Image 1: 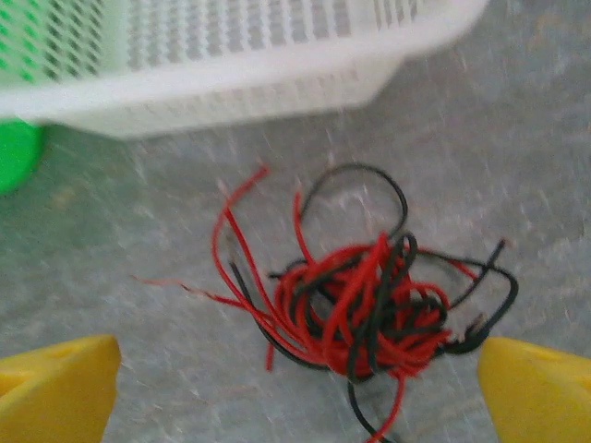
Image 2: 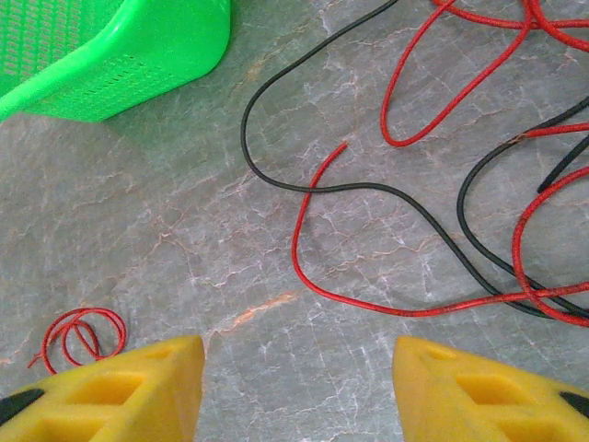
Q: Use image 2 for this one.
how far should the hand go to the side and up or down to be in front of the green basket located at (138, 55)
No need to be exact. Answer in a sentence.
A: The horizontal and vertical correction to target the green basket located at (138, 55) is 10 cm to the left and 7 cm up.
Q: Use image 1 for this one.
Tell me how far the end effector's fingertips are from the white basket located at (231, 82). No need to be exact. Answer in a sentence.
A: The gap from the gripper tips to the white basket located at (231, 82) is around 11 cm.
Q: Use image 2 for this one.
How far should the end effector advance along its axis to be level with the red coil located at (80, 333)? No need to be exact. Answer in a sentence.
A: The approach-axis offset between the TCP and the red coil located at (80, 333) is 18 cm.
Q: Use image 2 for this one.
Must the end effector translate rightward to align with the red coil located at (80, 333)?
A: No
